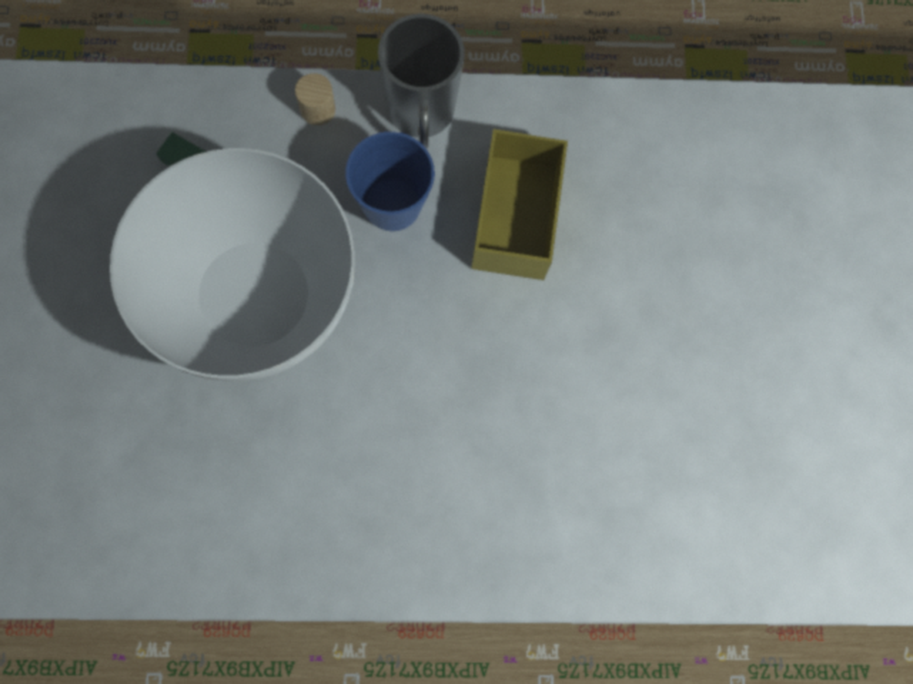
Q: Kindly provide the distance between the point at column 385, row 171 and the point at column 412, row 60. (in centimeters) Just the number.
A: 12.6
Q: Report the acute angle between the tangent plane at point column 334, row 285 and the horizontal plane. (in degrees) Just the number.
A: 59
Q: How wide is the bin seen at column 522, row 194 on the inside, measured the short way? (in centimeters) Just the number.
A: 7.2
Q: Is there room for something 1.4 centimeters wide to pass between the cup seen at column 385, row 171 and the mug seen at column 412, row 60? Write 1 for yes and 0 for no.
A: 0
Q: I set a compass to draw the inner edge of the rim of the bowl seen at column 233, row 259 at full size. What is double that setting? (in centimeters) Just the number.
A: 22.0
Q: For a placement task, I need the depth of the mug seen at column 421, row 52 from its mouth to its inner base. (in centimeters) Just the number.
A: 11.1
